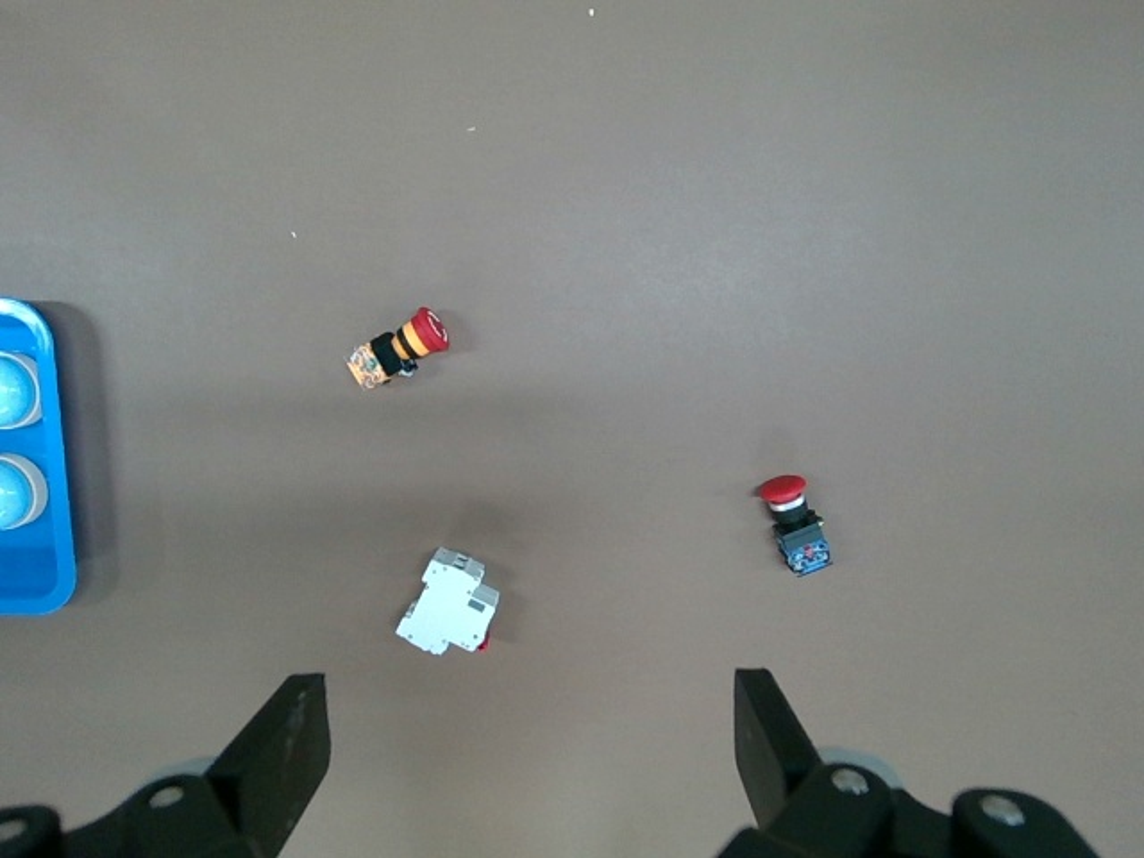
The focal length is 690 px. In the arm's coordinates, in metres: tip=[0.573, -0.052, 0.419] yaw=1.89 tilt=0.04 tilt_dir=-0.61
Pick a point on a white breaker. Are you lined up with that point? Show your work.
White breaker: pixel (447, 603)
Going straight down, the gripper lands at: (573, 433)
Gap right in the picture ≈ -0.105 m
Gap up in the picture ≈ -0.134 m
Picture right, in the arm's axes = (cos(yaw), sin(yaw)) = (cos(1.89), sin(1.89)) = (-0.314, 0.949)
Picture up, in the arm's axes = (-sin(yaw), cos(yaw)) = (-0.949, -0.314)
Move = gap right · picture right + gap up · picture up = -0.105 · (-0.314, 0.949) + (-0.134) · (-0.949, -0.314) = (0.160, -0.058) m
Target = tip + move = (0.573, -0.052) + (0.160, -0.058) = (0.733, -0.110) m
Distance to move = √(0.160² + (-0.058)²) = 0.170 m
Lined up (within 0.02 m)? 0.170 ≥ 0.02, so no
